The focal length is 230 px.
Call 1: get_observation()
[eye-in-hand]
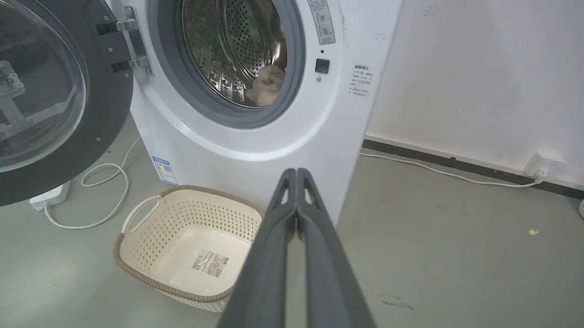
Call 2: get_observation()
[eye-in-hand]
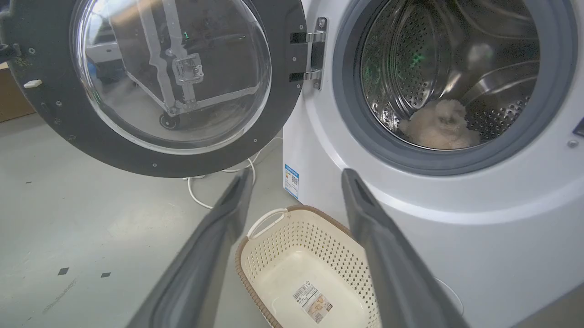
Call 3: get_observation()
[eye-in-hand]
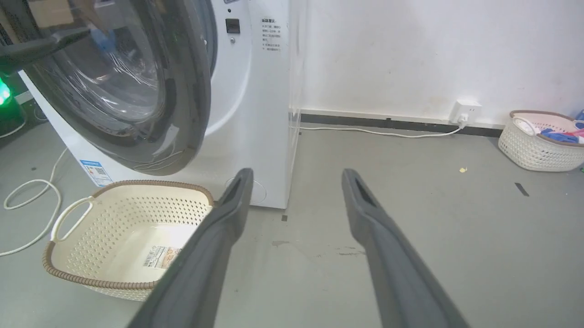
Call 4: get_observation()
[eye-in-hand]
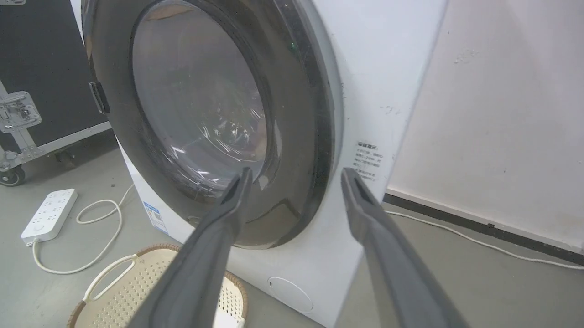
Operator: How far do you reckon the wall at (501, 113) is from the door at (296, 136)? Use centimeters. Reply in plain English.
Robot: Somewhere around 68.9 centimetres.
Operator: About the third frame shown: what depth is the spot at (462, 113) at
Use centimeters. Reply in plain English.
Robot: Roughly 91.6 centimetres.
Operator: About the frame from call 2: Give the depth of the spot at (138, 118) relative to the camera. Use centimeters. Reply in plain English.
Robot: Looks like 33.5 centimetres.
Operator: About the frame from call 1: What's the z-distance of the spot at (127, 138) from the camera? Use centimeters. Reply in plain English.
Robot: That's 101.6 centimetres.
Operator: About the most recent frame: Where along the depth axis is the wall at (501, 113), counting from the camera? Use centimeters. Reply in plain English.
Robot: Somewhere near 59.0 centimetres.
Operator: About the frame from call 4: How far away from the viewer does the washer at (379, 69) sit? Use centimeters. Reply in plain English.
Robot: 20.9 centimetres, roughly.
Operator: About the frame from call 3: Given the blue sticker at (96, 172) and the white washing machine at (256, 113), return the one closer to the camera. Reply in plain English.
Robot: It looks like the white washing machine is nearer.
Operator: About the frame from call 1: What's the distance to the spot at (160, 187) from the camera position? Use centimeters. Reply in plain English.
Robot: 78.2 centimetres.
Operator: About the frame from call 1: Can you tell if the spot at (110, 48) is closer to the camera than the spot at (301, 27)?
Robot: Nope.
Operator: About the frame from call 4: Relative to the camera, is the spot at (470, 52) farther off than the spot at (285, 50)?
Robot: Yep.
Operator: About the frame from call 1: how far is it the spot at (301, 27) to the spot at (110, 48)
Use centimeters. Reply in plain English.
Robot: I'd say 38.5 centimetres.
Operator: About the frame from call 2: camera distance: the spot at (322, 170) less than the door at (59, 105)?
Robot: Nope.
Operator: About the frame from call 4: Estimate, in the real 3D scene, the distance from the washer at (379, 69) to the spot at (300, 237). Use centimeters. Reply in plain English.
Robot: About 28.2 centimetres.
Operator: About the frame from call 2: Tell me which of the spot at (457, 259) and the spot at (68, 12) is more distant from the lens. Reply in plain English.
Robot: The spot at (457, 259), it's more distant.
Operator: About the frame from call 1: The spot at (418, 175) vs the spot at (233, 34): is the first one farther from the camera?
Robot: Yep.
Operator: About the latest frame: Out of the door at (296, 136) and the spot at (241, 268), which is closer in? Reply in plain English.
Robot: The door at (296, 136) is closer.
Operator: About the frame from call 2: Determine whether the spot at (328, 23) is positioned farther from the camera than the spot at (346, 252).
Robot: Nope.
